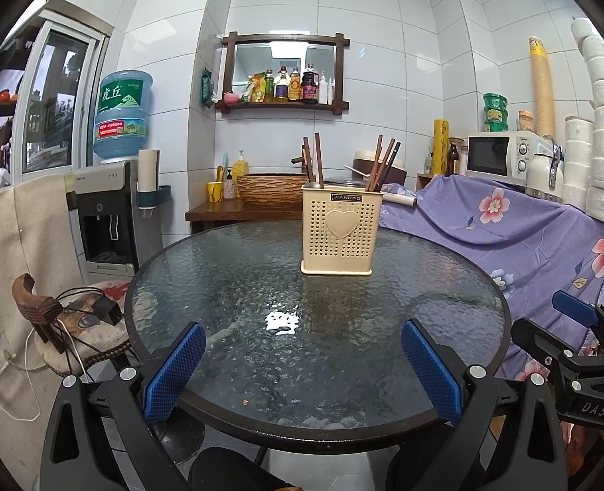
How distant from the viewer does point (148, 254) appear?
0.93 meters

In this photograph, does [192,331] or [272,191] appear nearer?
[192,331]

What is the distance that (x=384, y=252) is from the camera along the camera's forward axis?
57.6cm

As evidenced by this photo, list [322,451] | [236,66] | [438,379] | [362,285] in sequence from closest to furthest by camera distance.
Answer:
[438,379], [322,451], [362,285], [236,66]

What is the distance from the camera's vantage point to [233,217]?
100.6 centimetres

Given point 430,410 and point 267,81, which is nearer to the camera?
point 430,410

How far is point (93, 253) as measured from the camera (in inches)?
31.53

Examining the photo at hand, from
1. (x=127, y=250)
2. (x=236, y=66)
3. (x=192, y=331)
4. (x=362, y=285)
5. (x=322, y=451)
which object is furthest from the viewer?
(x=236, y=66)

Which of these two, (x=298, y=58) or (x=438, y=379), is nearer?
(x=438, y=379)

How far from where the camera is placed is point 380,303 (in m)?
0.36

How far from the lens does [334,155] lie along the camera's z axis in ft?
4.54

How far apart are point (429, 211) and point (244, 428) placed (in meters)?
1.03

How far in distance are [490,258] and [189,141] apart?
1.32 metres

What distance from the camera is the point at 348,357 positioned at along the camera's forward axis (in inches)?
9.78

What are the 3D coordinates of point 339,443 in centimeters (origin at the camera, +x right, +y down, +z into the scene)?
(2.9, 15.6, 14.5)

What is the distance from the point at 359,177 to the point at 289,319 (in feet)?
3.50

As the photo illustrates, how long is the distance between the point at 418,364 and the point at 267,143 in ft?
4.69

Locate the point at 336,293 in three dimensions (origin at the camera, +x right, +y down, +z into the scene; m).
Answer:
(0.055, 0.077, 0.388)

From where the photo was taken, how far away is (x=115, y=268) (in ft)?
2.64

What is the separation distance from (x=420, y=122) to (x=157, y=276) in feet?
5.38

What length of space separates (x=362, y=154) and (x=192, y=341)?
4.229 feet

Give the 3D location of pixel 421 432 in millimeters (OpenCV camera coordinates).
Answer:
(105, 164, 150)

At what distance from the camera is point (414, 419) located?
15.7cm
